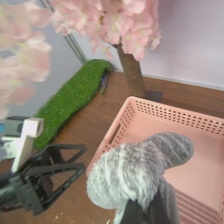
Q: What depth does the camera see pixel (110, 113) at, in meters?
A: It's about 0.544 m away.
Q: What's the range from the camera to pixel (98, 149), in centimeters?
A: Roughly 37.8 cm.
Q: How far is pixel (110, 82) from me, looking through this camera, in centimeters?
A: 65.1 cm or so.
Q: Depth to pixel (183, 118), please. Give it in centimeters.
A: Its depth is about 35.1 cm.
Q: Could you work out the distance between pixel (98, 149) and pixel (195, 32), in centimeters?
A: Looks like 43.5 cm.
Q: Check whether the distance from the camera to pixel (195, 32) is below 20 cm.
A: no
